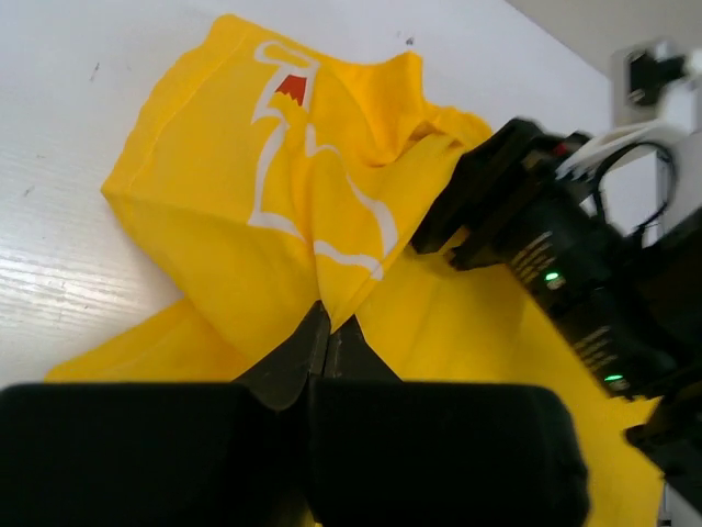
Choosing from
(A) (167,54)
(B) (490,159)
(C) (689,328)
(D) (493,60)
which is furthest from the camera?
(D) (493,60)

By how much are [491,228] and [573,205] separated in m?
0.045

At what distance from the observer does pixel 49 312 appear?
286 mm

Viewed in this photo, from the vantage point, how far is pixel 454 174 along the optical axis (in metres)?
0.260

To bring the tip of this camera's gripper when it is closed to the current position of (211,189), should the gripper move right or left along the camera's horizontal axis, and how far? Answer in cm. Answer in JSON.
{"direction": "left", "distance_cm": 8.1}

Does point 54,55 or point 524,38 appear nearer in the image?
point 54,55

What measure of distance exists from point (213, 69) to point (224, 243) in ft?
0.533

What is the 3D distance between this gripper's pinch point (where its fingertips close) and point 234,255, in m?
0.119

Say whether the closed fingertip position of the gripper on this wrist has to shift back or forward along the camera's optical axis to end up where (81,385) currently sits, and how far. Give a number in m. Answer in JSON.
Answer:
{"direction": "back", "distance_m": 0.115}

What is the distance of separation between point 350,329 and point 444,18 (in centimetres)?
51.4

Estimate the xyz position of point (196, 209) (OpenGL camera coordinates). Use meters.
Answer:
(-0.095, 0.036, -0.266)

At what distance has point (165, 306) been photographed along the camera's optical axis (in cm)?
32.1

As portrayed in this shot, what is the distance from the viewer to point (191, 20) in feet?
1.176

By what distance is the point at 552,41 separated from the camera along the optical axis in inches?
24.07

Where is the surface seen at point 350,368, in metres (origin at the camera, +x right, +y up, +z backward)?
(0.000, -0.021, -0.089)

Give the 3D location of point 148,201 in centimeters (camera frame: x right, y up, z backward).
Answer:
(-13.4, 4.4, -28.4)

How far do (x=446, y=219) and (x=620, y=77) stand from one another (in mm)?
112

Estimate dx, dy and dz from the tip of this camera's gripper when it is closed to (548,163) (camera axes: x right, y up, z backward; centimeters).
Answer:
(10.7, 7.0, -7.0)

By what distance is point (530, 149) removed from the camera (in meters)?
0.224

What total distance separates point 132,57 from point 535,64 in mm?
507

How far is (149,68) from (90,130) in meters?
0.070

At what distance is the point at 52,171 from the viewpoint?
0.973 ft

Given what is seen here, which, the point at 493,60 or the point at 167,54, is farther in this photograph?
the point at 493,60

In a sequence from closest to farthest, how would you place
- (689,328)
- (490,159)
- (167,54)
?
(689,328) → (490,159) → (167,54)

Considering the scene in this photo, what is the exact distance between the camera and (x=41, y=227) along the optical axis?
289 mm

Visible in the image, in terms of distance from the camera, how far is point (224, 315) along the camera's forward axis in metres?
0.250

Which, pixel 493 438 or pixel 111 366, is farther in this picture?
pixel 111 366
